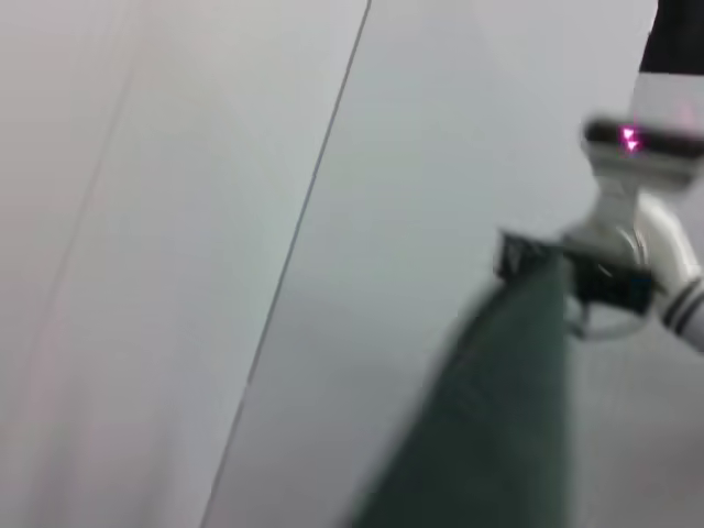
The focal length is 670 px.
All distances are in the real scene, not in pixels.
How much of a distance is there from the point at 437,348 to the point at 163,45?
48.5cm

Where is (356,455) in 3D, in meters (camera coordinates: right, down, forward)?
(0.016, 0.242, 0.859)

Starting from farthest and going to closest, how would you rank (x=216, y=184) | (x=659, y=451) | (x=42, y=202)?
(x=659, y=451), (x=216, y=184), (x=42, y=202)

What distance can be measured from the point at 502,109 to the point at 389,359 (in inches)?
14.65

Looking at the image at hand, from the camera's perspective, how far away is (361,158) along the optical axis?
93.7 cm

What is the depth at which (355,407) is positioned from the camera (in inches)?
34.29

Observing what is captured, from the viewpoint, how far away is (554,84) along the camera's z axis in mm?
909

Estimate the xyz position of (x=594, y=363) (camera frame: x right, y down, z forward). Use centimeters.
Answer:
(49.6, 19.2, 134.0)

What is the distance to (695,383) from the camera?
1.281 m

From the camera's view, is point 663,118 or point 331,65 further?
point 663,118

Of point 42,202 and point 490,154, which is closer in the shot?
point 42,202

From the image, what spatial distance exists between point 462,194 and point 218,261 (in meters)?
0.339

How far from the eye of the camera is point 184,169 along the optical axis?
0.704 m

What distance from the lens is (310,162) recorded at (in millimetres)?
929

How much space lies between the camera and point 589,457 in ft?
4.279

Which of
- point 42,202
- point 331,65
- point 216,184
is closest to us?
point 42,202

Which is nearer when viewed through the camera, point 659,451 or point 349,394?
point 349,394

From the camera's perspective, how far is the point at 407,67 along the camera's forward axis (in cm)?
95.8

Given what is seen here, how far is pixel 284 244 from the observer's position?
914 millimetres

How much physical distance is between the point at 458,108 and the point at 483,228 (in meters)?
0.176

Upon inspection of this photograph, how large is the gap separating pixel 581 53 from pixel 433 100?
0.204m

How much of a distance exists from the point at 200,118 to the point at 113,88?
129 mm

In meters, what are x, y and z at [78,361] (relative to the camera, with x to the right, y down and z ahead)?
(-0.249, 0.088, 0.633)
